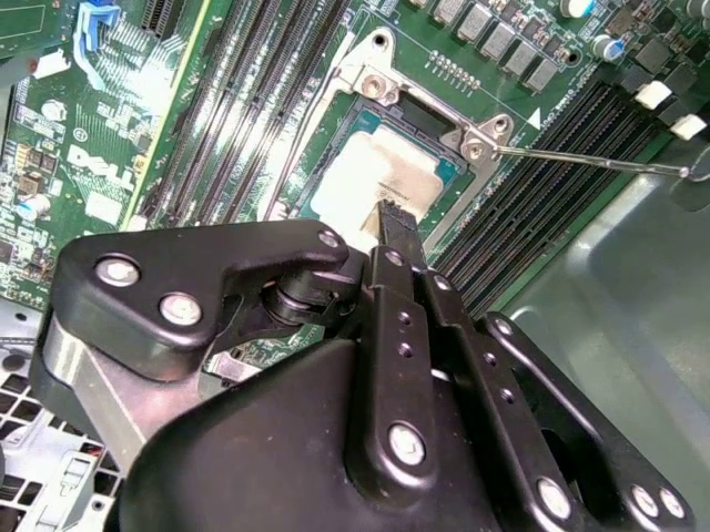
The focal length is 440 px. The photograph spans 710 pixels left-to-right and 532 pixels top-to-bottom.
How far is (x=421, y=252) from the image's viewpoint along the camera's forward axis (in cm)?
14.4

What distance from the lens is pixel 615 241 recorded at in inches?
7.31

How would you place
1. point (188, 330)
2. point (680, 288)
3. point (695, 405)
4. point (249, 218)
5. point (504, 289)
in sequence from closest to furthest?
point (188, 330) < point (695, 405) < point (680, 288) < point (249, 218) < point (504, 289)

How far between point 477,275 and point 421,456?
152 millimetres

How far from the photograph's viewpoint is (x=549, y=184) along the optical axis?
179 mm

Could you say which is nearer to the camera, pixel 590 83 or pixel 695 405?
pixel 695 405

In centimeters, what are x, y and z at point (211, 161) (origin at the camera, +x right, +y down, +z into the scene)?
(-5.6, -4.0, 17.3)

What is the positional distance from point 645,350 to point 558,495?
11.0 centimetres

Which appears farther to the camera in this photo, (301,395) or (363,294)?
(363,294)

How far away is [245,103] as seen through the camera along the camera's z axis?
0.16 meters

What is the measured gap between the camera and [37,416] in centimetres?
24.1

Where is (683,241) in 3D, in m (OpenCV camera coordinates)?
(0.121, -0.008, 0.159)

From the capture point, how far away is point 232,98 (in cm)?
16.0

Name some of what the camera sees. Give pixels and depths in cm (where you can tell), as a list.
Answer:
- cpu [376, 171]: 17.1 cm
- thin wire locking lever [588, 160]

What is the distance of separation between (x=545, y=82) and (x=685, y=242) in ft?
0.25

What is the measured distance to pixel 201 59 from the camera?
0.463ft

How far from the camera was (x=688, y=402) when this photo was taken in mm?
133
